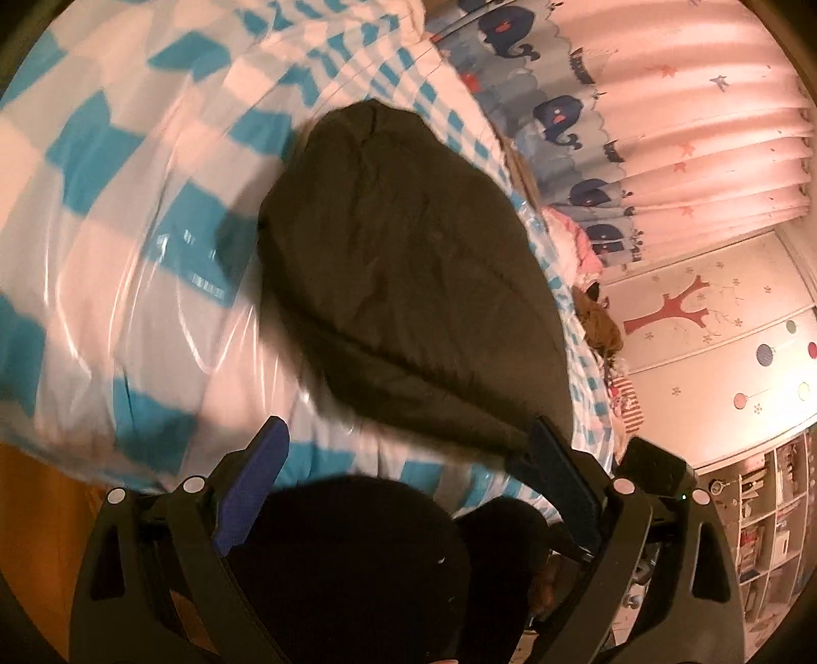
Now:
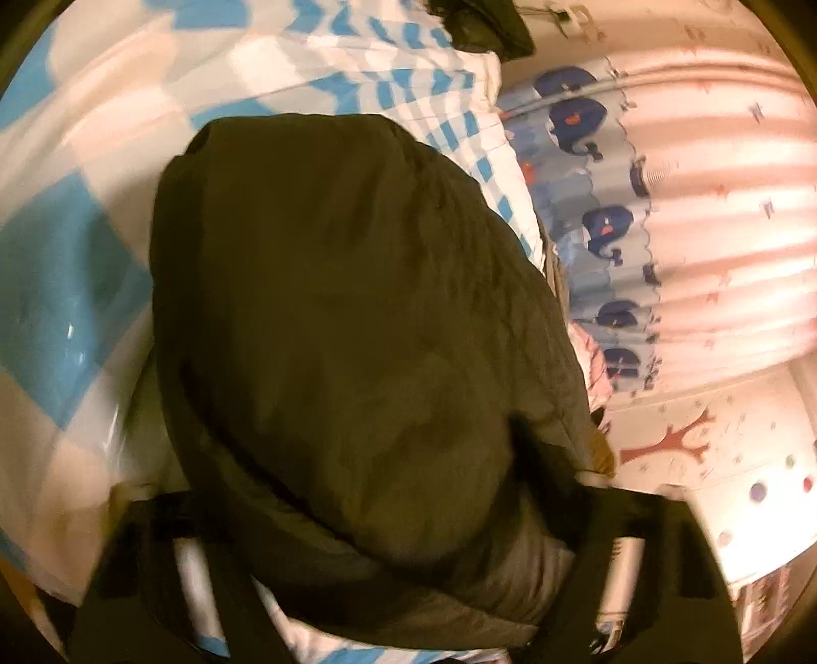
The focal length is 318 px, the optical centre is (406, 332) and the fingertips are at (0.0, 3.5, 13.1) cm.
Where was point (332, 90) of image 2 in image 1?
[295, 81]
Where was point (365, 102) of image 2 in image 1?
[318, 79]
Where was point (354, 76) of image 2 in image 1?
[304, 62]
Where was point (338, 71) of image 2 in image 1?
[292, 63]
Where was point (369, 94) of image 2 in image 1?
[319, 71]
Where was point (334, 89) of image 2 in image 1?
[296, 79]
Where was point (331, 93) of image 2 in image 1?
[295, 83]
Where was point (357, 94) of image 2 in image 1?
[311, 75]
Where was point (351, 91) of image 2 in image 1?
[307, 75]
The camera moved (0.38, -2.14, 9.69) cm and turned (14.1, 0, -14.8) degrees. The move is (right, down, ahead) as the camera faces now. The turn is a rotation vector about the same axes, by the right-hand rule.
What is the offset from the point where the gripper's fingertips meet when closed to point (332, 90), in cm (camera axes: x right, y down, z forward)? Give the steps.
Same point in image 1: (295, 81)
Lens distortion: too large to triangulate
Depth by eye ≈ 16.6 cm
Right of the camera ≈ -5.1 cm
Down from the camera ≈ -16.5 cm
Offset = (right, down, depth) - fingertips = (-5.1, -16.5, 16.6) - (0.0, 3.5, 13.1) = (-5.1, -20.0, 3.5) cm
Between the fingers? no
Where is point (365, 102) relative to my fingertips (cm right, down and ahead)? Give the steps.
Same point in image 1: (318, 79)
Lens distortion: too large to triangulate
Depth by eye ≈ 20.8 cm
Right of the camera ≈ -3.4 cm
Down from the camera ≈ -18.8 cm
Offset = (right, down, depth) - fingertips = (-3.4, -18.8, 20.8) - (0.0, 3.5, 13.1) = (-3.4, -22.3, 7.7) cm
Between the fingers? no
